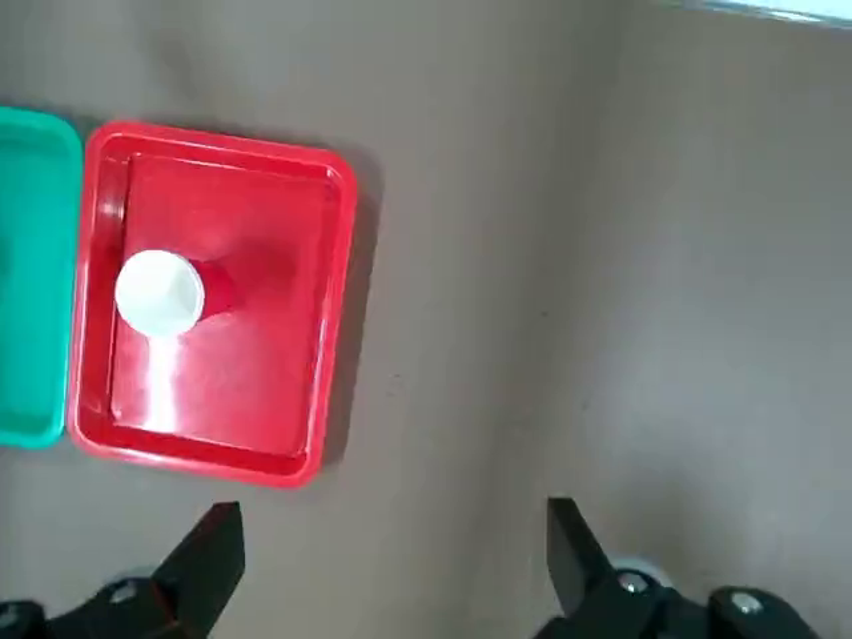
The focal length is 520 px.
Query: Which is farther away in this picture, the red cup or the red tray?
Result: the red tray
Query: What size is the red cup along its longest edge (inches)?
Result: around 4.2 in
Query: would the red cup be more than 5 in across
Answer yes or no.
Result: no
